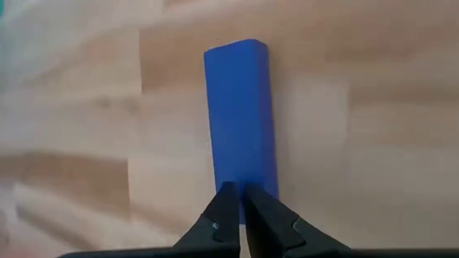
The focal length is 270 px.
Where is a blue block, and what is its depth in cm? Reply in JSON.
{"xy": [236, 61], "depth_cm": 11.0}
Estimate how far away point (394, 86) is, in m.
0.09
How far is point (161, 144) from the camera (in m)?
0.16
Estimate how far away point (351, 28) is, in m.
0.10
